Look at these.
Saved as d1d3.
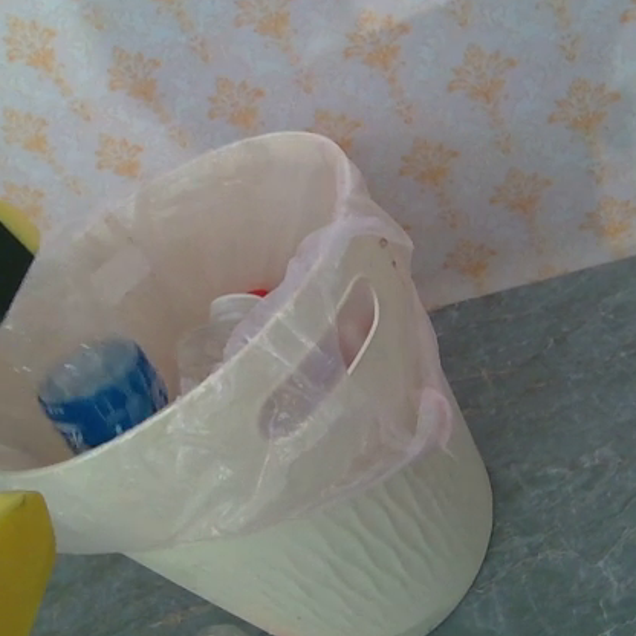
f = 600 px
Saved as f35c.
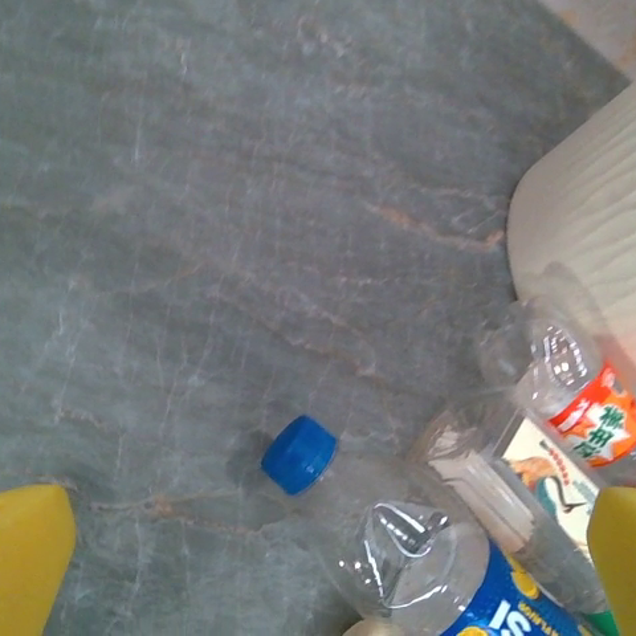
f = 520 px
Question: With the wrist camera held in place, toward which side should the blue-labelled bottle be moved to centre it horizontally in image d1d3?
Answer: Right

